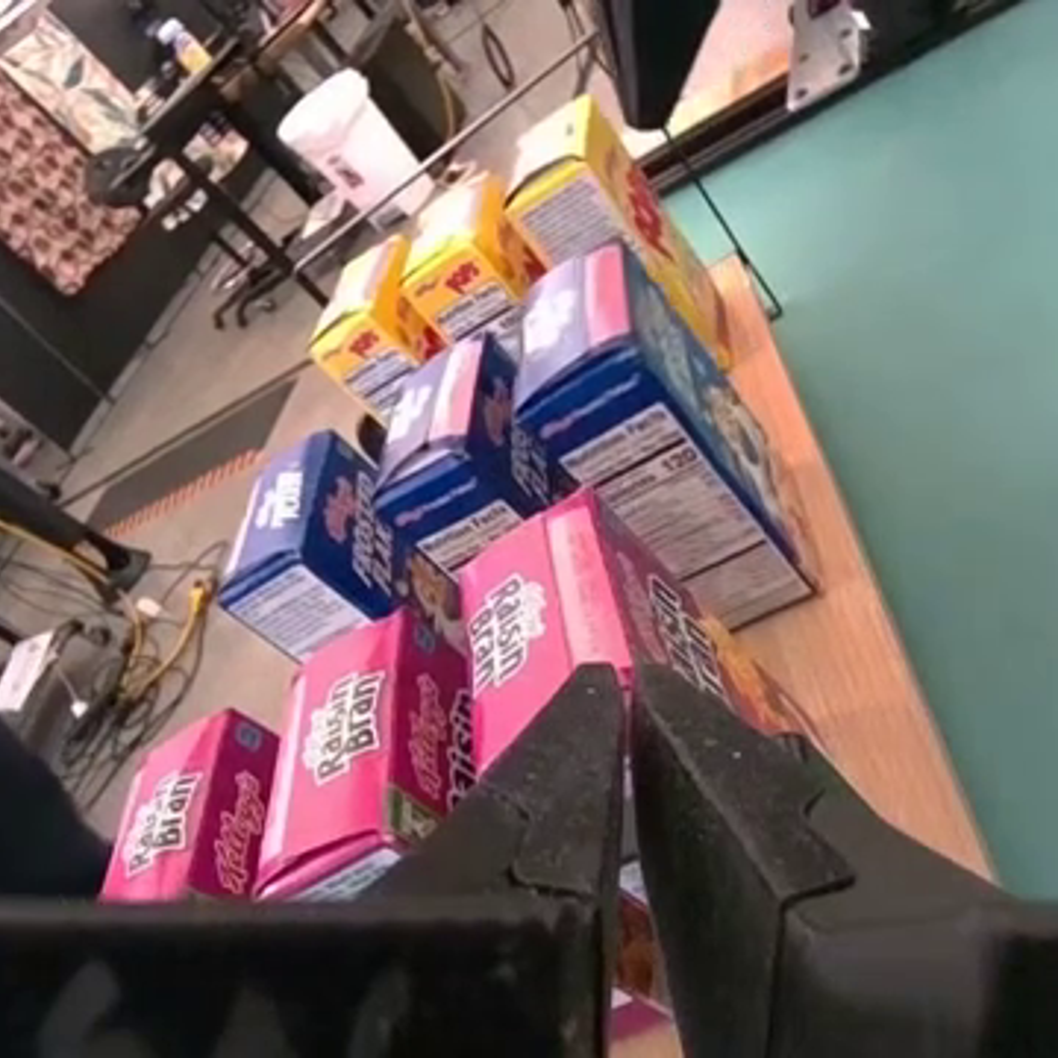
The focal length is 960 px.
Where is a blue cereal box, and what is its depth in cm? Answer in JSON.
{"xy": [636, 415], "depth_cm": 27.8}
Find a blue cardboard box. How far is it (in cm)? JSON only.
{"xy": [459, 468], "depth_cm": 29.1}
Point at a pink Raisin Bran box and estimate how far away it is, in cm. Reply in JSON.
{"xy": [207, 777], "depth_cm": 26.2}
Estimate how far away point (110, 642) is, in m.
3.356
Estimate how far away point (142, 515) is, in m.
4.010
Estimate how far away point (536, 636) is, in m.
0.205
